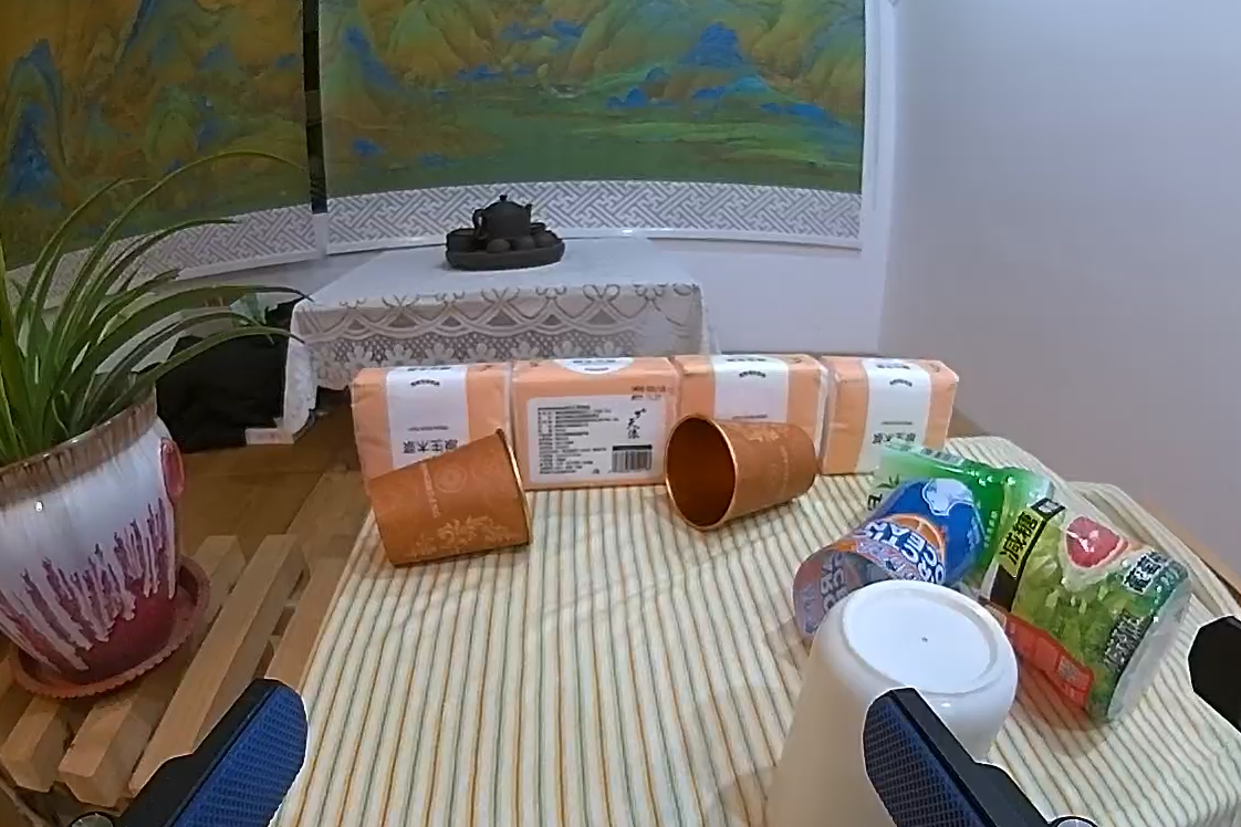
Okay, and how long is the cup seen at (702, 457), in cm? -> about 10.2 cm
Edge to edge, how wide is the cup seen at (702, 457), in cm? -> about 6.0 cm
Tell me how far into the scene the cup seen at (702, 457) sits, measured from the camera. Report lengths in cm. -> about 45.4 cm
